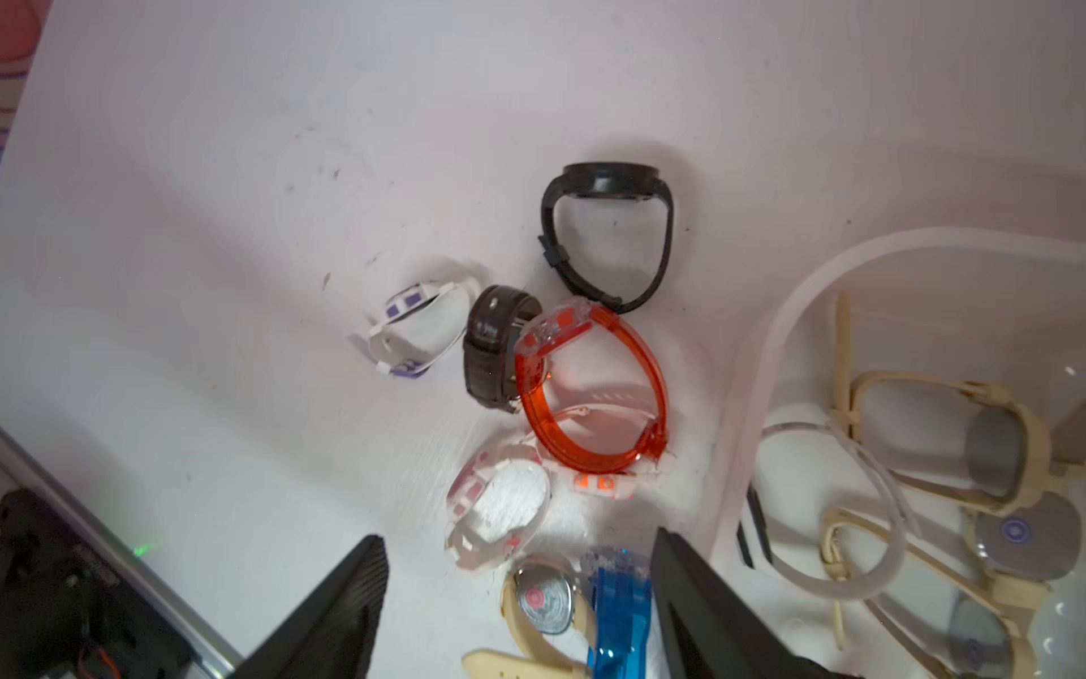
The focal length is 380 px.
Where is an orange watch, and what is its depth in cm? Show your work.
Pixel: (560, 326)
Opposite edges: (564, 302), (617, 471)
Size in pixels = sqrt((617 - 564)**2 + (471 - 302)**2) = 177 px
Physical size ~ 7.7 cm
Depth = focal length * physical size / size in pixels = 380 * 7.7 / 177 = 16.5 cm
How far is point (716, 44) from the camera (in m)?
0.194
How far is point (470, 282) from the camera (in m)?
0.220
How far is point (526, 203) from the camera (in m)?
0.214
